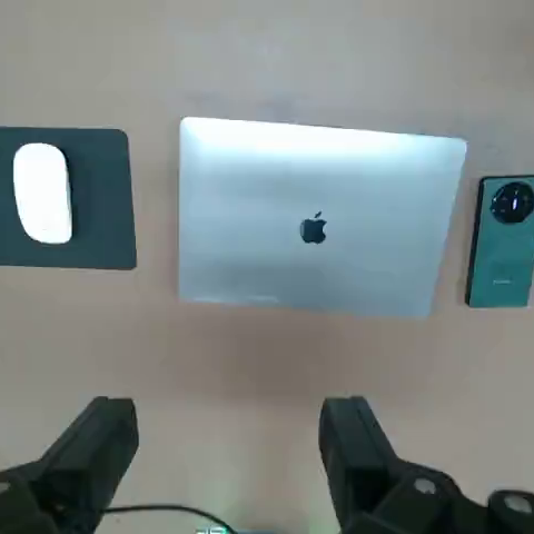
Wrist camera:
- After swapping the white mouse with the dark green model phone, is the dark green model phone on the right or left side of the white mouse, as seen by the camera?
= left
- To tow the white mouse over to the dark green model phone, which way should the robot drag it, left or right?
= right
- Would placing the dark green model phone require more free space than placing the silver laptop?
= no
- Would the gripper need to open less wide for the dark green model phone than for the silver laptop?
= yes
